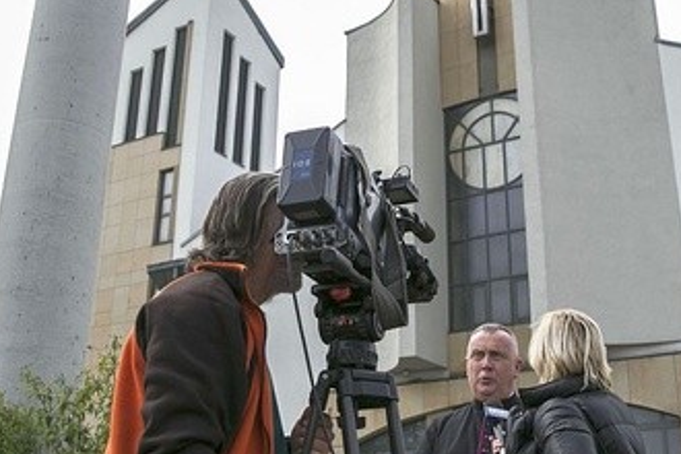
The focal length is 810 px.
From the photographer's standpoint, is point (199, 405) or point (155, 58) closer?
point (199, 405)

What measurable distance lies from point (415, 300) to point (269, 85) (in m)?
27.9

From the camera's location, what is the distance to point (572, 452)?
242 cm

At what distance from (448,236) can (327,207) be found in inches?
663

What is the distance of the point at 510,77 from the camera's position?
18249mm

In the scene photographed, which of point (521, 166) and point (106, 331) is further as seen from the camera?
point (106, 331)

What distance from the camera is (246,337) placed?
1.60 metres

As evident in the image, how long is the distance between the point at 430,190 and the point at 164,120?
11.0 metres

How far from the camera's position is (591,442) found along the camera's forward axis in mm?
2454

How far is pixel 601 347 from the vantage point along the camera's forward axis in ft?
9.08

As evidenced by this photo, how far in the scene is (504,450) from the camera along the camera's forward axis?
2910 mm

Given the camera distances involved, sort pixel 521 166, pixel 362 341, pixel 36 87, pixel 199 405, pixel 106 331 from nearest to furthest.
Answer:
pixel 199 405 → pixel 362 341 → pixel 36 87 → pixel 521 166 → pixel 106 331

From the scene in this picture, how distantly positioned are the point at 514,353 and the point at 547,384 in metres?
0.57

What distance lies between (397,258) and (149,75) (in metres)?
25.9

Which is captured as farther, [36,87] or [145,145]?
[145,145]

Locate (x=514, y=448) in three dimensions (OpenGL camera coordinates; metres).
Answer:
(0.59, -0.75, -2.71)

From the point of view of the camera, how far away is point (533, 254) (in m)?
15.5

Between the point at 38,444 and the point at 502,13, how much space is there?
15825 mm

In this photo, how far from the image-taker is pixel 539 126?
53.2 feet

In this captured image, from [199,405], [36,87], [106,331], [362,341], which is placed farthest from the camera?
[106,331]

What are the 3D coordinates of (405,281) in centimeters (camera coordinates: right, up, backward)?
(16, -13, -200)

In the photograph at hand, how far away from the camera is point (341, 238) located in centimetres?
159

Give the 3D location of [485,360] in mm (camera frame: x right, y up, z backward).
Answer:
(588, -532, -3223)
